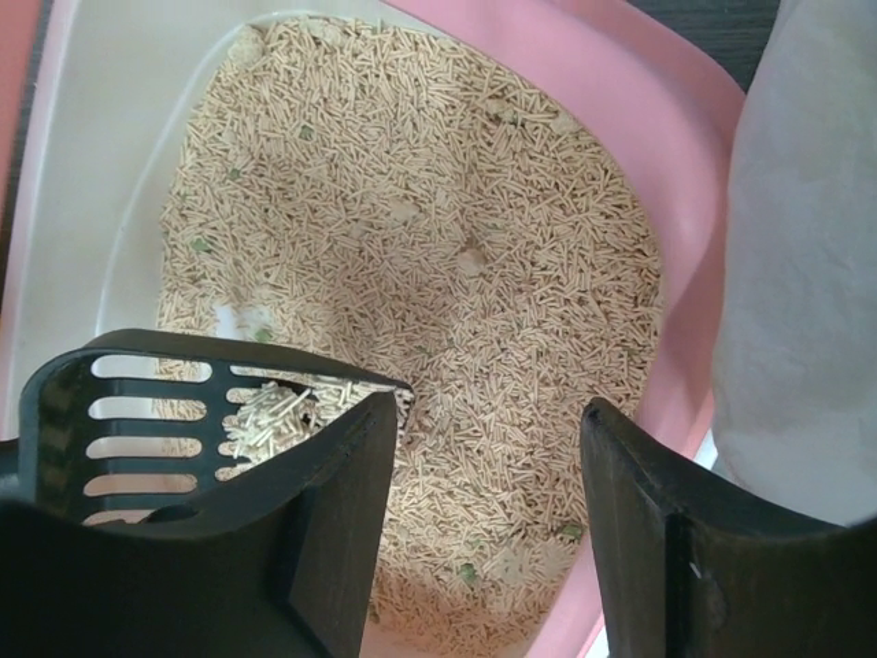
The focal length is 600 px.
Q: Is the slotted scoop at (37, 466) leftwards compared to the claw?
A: yep
